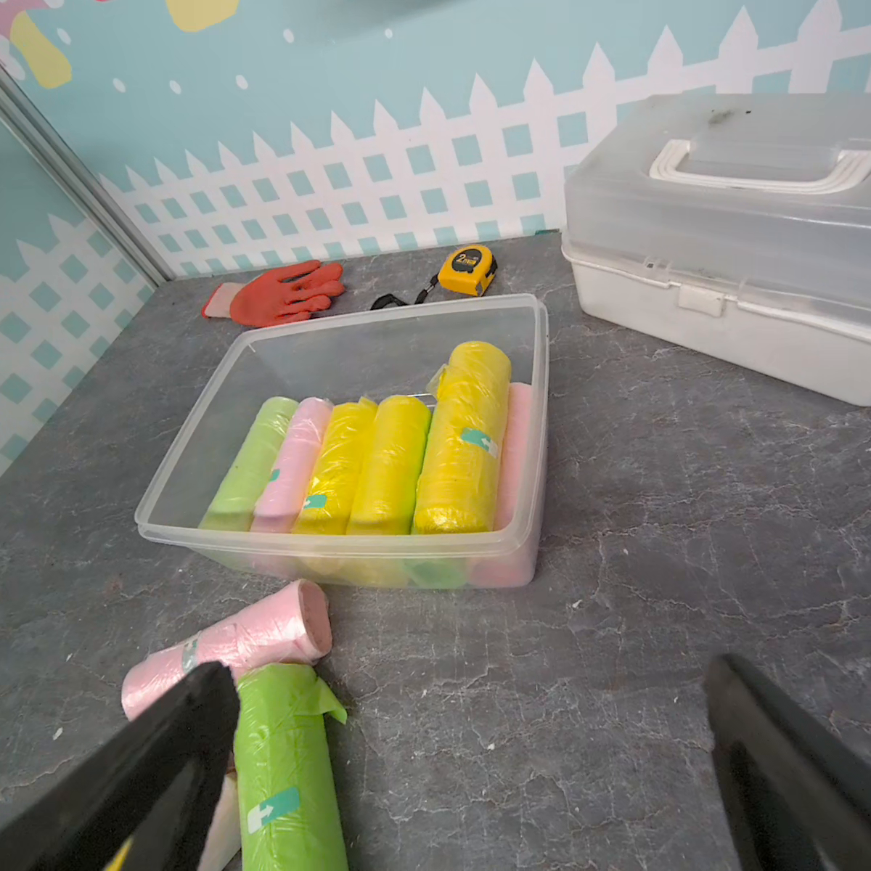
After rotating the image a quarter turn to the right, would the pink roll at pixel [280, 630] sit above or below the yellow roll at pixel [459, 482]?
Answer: above
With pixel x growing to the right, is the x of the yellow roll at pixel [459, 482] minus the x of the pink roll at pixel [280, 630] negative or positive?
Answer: positive
